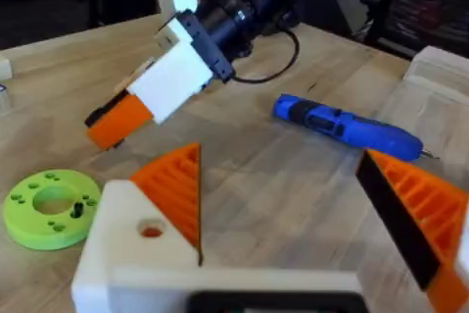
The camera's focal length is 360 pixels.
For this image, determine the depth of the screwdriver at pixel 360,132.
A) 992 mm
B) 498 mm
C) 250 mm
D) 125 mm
B)
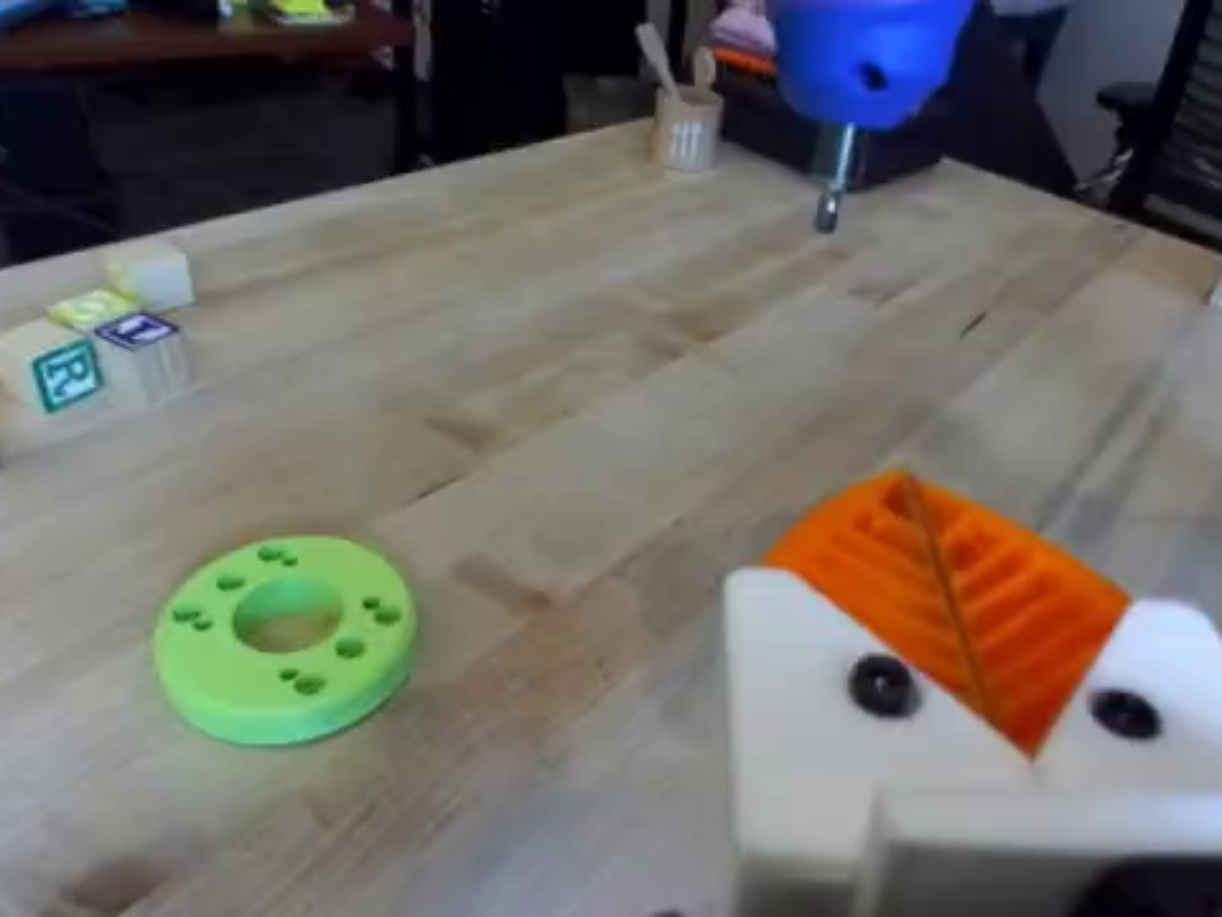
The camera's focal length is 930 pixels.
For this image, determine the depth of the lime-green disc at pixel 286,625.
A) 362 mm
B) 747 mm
A)
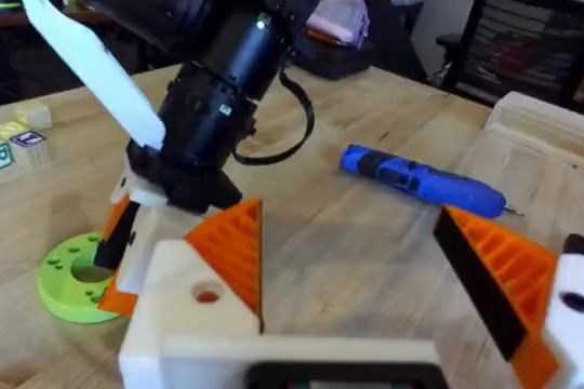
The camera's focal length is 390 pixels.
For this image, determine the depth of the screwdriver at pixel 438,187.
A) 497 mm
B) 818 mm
A)
